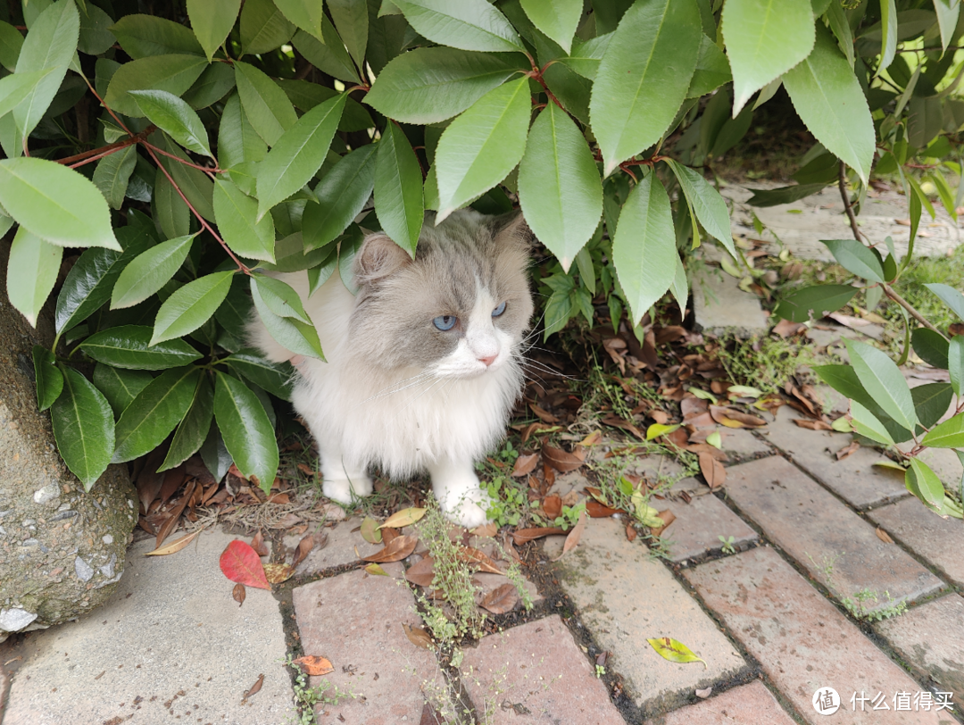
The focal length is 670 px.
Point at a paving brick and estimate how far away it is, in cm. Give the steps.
Position in the image: (826, 535)
Opposite edges: (730, 468), (918, 596)
Apparent size = sqrt((918 - 730)^2 + (596 - 468)^2) = 227 px
True size: about 20.1 cm
Depth = focal length * true size / apparent size = 670 * 20.1 / 227 = 59.3 cm
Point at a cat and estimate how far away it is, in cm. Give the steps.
Position in the image: (417, 358)
Opposite edges: (350, 503), (477, 213)
Apparent size = sqrt((477 - 350)^2 + (503 - 213)^2) = 317 px
True size: about 25.4 cm
Depth = focal length * true size / apparent size = 670 * 25.4 / 317 = 53.7 cm
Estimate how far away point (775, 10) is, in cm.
27.3
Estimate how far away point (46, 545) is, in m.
0.478
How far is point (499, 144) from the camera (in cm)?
30.6
